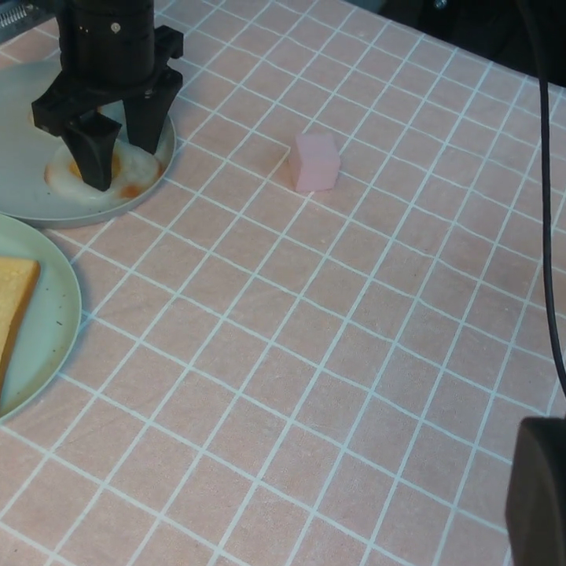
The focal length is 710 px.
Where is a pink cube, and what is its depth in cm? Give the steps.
Pixel: (312, 152)
Opposite edges: (311, 134), (318, 190)
Size in the image = sqrt((318 - 311)**2 + (190 - 134)**2) = 56 px
Actual size ~ 5.1 cm
Distance = focal length * actual size / size in the image = 710 * 5.1 / 56 = 64.7 cm
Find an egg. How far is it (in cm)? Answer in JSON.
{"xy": [134, 163], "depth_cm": 59.4}
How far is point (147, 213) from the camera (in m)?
0.59
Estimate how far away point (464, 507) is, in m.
0.48
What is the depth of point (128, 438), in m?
0.47
